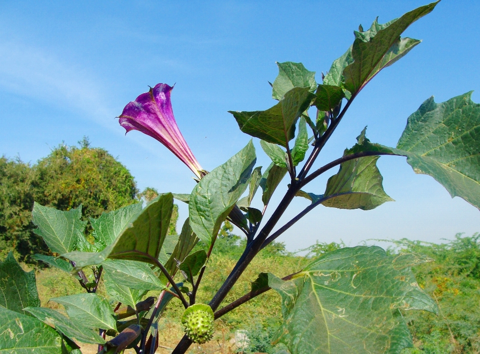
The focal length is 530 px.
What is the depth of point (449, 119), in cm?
51.3
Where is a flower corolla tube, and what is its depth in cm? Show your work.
Position in the image: (158, 122)
Endpoints: (136, 97), (201, 175)
Apparent span = √((201 − 136)² + (175 − 97)²) = 102 px
Real span ≈ 12.1 cm
Depth = focal length × real span / apparent span = 530 × 12.1 / 102 = 62.9 cm
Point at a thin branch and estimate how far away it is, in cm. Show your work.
Position in the image: (342, 161)
Endpoints: (300, 182), (404, 155)
Apparent span = √((404 − 300)² + (182 − 155)²) = 107 px
Real span ≈ 10.4 cm
Depth = focal length × real span / apparent span = 530 × 10.4 / 107 = 51.5 cm
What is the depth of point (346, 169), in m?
0.602
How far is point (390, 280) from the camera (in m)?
0.456
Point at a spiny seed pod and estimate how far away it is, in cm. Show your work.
Position in the image: (198, 323)
Endpoints: (196, 303), (200, 343)
Apparent span = √((200 − 196)² + (343 − 303)²) = 40 px
Real span ≈ 3.7 cm
Depth = focal length × real span / apparent span = 530 × 3.7 / 40 = 49.0 cm
